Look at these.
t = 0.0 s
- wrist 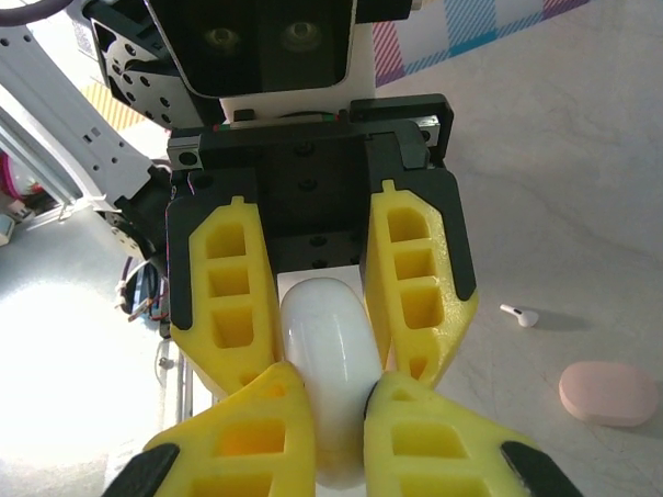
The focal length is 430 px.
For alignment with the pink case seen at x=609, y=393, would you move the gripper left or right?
Right

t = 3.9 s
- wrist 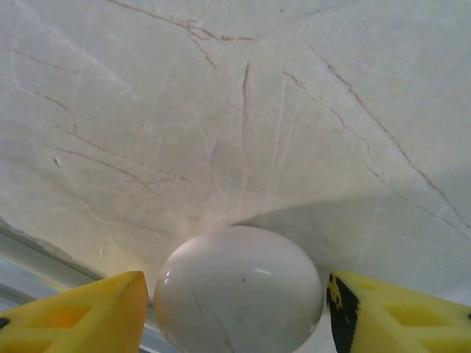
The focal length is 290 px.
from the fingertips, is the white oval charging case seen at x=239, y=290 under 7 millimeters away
No

